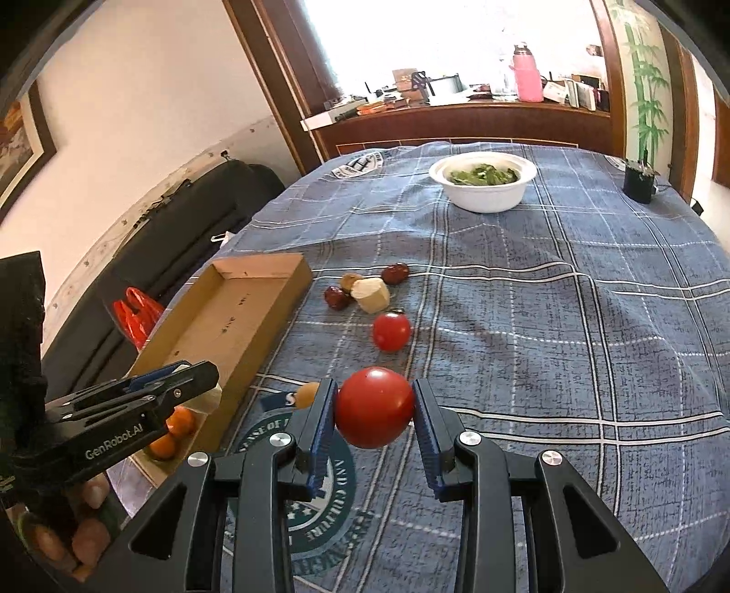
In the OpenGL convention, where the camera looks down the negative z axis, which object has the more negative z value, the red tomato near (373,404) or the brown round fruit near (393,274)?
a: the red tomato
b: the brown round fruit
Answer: b
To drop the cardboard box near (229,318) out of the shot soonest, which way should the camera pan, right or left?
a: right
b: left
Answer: a
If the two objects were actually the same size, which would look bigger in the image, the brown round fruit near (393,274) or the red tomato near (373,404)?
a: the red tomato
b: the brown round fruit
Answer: a
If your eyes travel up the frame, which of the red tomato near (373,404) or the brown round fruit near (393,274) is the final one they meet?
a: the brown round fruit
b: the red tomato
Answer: a
